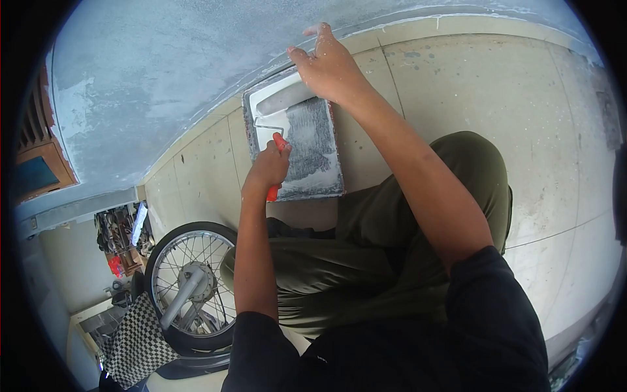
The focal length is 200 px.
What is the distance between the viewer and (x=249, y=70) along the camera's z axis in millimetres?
445

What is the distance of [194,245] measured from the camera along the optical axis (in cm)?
69.7

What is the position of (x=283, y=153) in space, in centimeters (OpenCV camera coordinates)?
(-8.3, -8.7, 42.2)

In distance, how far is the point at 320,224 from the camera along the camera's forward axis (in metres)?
0.595

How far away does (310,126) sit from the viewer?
52.0 cm

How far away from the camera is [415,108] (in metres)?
0.421

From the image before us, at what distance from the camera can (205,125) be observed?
2.382 feet

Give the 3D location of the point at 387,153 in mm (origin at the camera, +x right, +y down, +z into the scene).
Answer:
(74, -46, 216)

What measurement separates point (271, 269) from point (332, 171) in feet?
0.923

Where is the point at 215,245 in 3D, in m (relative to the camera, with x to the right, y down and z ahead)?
(-0.439, 0.212, 0.727)

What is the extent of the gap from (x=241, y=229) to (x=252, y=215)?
0.035 m

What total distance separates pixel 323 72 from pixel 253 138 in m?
0.440

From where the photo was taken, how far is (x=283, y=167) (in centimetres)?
39.2

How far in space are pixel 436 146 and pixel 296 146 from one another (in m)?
0.375

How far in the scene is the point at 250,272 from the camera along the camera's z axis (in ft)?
1.029

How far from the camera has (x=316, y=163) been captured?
20.62 inches
